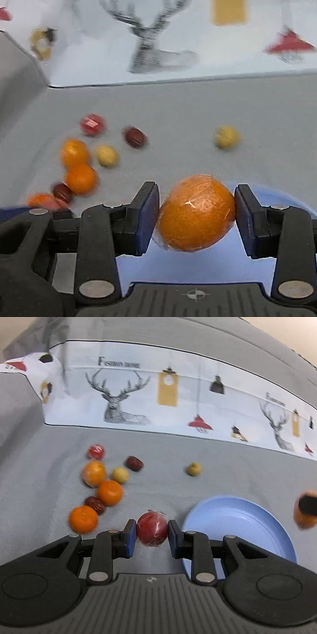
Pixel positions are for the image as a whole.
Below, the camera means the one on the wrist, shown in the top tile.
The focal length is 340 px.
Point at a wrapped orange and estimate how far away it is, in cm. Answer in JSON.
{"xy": [195, 213], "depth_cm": 13.3}
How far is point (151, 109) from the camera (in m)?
0.482
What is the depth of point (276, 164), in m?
0.355
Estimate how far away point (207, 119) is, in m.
0.441
